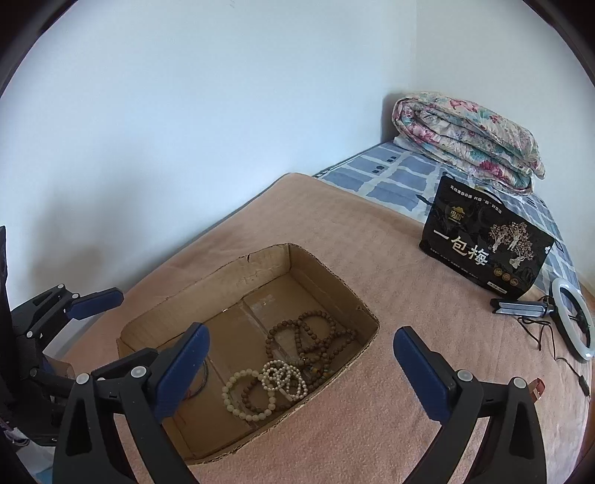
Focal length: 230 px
farther target (the spot at pixel (345, 410), the spot at pixel (146, 358)): spot at pixel (345, 410)
farther target (the spot at pixel (234, 87), the spot at pixel (295, 200)): spot at pixel (295, 200)
farther target (the spot at pixel (203, 214), the spot at pixel (230, 331)): spot at pixel (203, 214)
the spot at pixel (304, 143) depth estimate (millimeters): 538
Euclidean distance the spot at pixel (304, 143) to the spot at pixel (295, 200) (millimeters): 183
